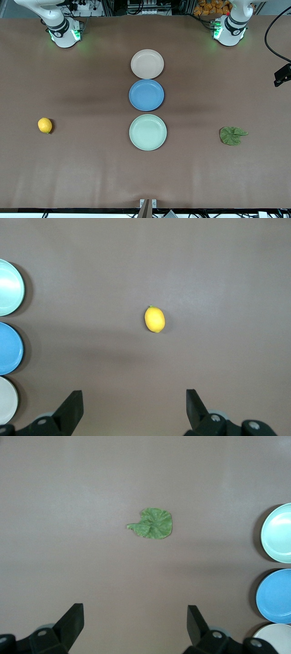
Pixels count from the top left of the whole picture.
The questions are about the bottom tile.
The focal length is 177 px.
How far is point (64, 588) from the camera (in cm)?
62.6
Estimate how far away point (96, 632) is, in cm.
64.1
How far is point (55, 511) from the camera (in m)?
0.60
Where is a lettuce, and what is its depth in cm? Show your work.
Pixel: (153, 523)
Opposite edges: (148, 538), (151, 508)
Apparent size = √((151 - 148)² + (538 - 508)²) = 30 px
Physical size ≈ 10.1 cm
Distance = focal length · physical size / apparent size = 177 · 10.1 / 30 = 59.6 cm
